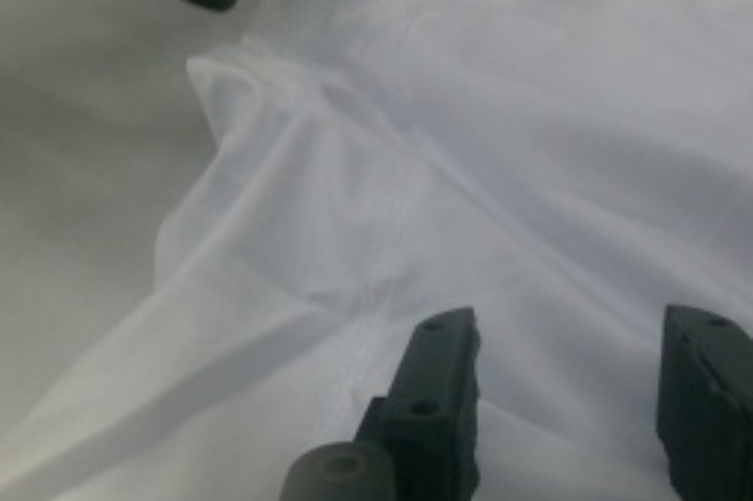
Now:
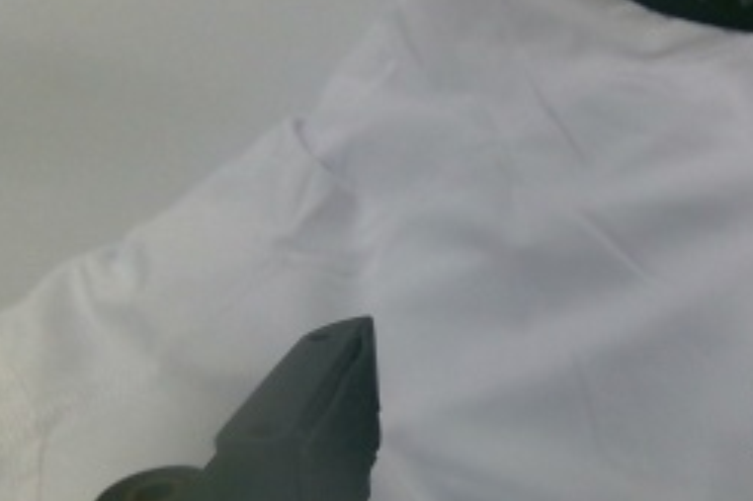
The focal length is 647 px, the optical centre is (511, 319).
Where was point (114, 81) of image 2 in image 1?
out of view
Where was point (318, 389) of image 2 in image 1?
on the gripper
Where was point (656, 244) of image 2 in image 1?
out of view
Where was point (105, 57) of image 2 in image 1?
out of view
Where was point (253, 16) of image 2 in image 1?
out of view
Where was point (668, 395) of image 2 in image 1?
out of view
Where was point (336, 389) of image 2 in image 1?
on the gripper
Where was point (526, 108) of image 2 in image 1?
out of view
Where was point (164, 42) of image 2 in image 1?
out of view
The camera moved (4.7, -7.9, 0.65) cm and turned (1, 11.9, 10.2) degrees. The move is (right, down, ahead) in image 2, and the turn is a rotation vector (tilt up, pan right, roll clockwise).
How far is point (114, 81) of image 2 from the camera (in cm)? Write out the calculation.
Same point in image 1: out of view, so can't triangulate
Depth by eye ≈ 22.7 cm
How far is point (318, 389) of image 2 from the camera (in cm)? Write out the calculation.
Same point in image 1: it moves with the camera, so can't triangulate
Depth by eye ≈ 7.7 cm
